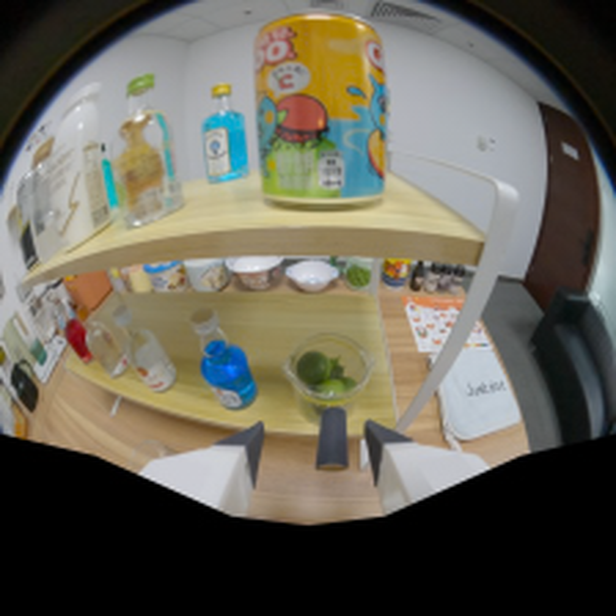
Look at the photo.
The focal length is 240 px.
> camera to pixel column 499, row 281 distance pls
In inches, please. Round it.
Roughly 76 inches.
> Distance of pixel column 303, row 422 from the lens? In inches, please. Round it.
Looks like 8 inches.
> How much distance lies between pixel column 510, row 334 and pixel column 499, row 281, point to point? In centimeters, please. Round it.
88 centimeters or so.
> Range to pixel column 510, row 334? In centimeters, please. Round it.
136 centimeters or so.
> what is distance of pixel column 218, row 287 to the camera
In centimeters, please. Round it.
Pixel column 218, row 287 sits about 60 centimeters away.
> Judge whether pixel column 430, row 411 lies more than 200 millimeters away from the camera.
yes
